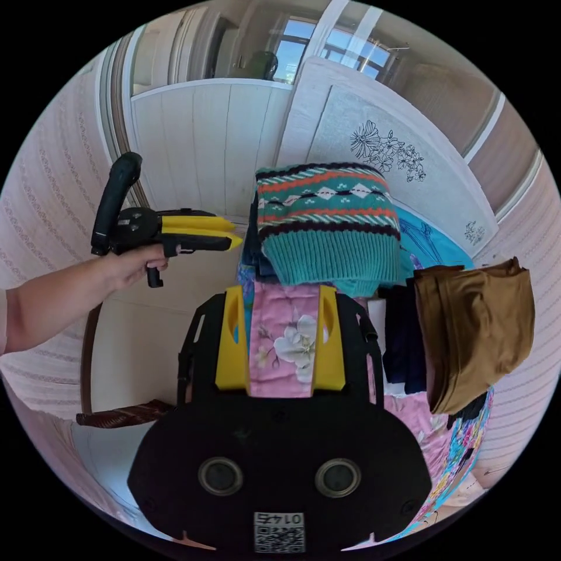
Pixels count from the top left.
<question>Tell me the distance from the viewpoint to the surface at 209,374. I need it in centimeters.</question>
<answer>6.2 cm</answer>
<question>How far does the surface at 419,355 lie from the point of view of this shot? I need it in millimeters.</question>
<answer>294 mm</answer>
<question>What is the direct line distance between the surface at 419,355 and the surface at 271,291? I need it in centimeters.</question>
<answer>40.5 cm</answer>
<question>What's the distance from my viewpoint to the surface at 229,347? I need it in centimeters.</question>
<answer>7.3 cm</answer>
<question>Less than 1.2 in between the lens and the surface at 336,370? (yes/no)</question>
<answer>no</answer>
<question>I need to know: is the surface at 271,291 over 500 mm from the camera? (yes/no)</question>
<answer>no</answer>
